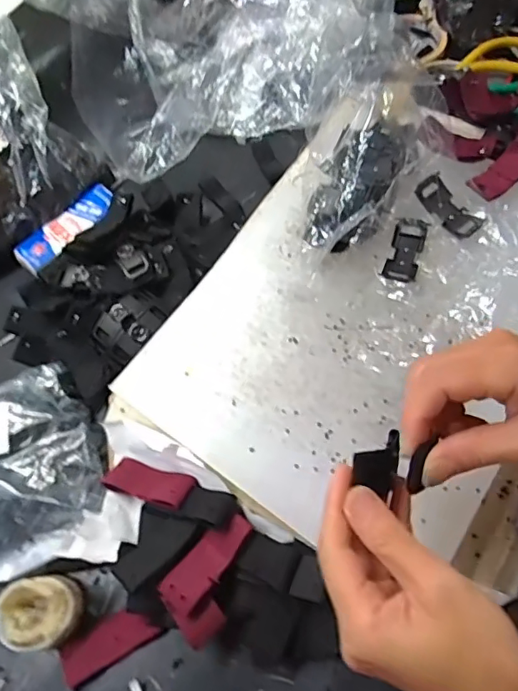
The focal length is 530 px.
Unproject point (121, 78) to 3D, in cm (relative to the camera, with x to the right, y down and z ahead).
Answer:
(-14.8, -28.9, 56.3)

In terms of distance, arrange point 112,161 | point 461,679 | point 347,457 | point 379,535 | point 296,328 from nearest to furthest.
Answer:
point 461,679 → point 379,535 → point 347,457 → point 296,328 → point 112,161

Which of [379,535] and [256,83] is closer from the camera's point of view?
[379,535]

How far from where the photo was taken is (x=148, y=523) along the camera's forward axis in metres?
0.394

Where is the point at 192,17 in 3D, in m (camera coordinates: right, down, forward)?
(-0.064, -0.320, 0.497)

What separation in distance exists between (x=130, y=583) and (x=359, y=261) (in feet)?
0.904

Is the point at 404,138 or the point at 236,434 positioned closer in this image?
the point at 236,434

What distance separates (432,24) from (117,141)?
1.254 feet

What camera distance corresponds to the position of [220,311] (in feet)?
1.385

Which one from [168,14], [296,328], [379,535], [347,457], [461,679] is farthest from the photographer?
[168,14]

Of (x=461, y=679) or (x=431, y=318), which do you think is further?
(x=431, y=318)

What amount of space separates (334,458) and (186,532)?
0.113 m

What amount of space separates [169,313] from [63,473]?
5.55 inches

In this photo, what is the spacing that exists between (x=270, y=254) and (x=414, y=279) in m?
0.119

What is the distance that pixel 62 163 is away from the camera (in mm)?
518

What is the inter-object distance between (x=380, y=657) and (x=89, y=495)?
24.3 centimetres

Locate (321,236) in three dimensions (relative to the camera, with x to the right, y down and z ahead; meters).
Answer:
(0.047, -0.083, 0.389)

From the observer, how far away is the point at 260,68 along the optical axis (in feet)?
1.732

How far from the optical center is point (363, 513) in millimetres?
258

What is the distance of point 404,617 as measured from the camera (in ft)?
0.770

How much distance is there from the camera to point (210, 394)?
1.274 ft

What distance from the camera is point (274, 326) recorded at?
1.317 ft

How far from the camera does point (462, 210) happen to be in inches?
15.93
